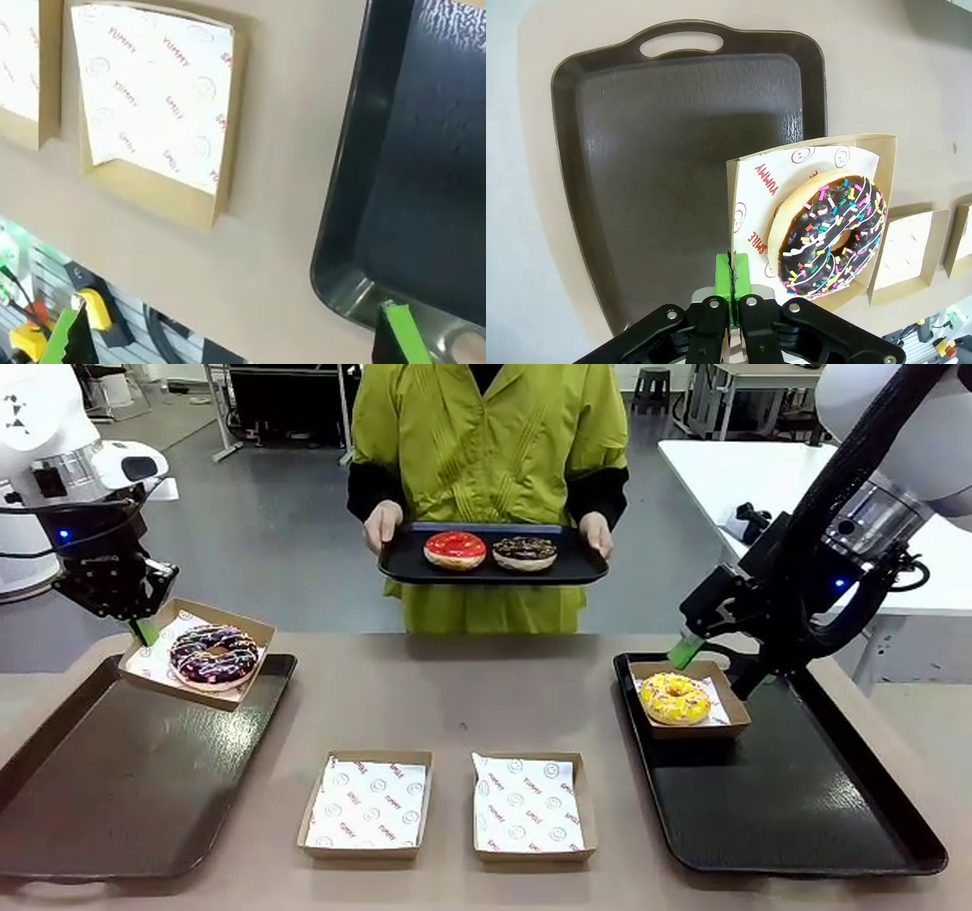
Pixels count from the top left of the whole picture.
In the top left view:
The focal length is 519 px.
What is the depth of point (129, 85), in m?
0.390
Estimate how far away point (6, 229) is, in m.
0.814
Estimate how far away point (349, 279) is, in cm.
32.5
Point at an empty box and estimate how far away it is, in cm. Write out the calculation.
Position in the image: (163, 198)
Endpoints: (153, 211), (158, 6)
Span in pixels = √((158 − 153)² + (211 − 6)²) = 205 px
True span ≈ 15.2 cm
Distance from the camera = focal length × true span ÷ span in pixels = 519 × 15.2 ÷ 205 = 38.5 cm
